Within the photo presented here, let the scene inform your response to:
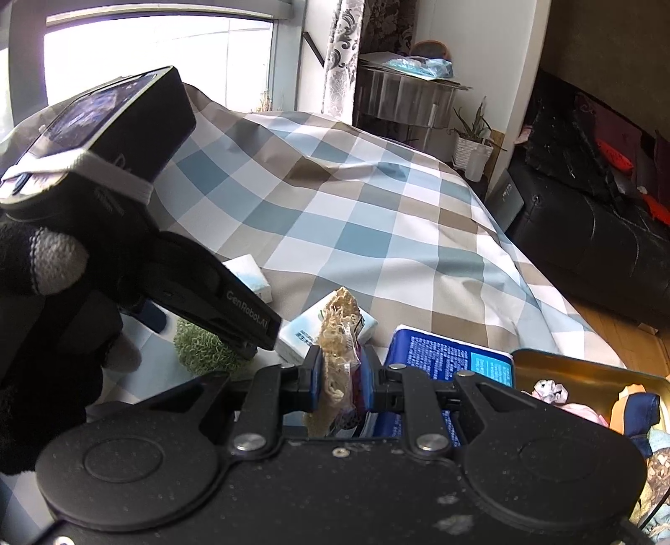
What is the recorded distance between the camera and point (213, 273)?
0.117 m

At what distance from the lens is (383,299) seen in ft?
1.017

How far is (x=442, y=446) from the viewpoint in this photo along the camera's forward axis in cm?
5.3

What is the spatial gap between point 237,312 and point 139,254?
4.9 cm

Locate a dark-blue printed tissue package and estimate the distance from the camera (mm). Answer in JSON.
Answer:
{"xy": [452, 361], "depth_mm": 192}

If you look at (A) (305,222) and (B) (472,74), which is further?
(B) (472,74)

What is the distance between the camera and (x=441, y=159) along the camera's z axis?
3.541 feet

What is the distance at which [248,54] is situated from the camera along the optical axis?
6.630 feet

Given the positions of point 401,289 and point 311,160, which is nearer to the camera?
point 401,289

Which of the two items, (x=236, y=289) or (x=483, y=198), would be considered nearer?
(x=236, y=289)

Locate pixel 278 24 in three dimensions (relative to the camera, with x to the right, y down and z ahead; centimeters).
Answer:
(-26.5, -103.1, 94.9)

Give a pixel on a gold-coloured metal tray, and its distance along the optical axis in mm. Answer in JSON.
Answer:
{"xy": [586, 373], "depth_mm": 238}

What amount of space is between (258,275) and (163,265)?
17.0 centimetres

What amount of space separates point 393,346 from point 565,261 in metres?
0.927

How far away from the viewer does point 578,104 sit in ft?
4.480

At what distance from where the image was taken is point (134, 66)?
203.8 cm

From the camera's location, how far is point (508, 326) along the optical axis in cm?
30.5

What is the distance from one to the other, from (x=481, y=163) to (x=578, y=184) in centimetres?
38.4

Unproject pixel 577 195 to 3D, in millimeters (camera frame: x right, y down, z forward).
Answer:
(783, -270, 802)
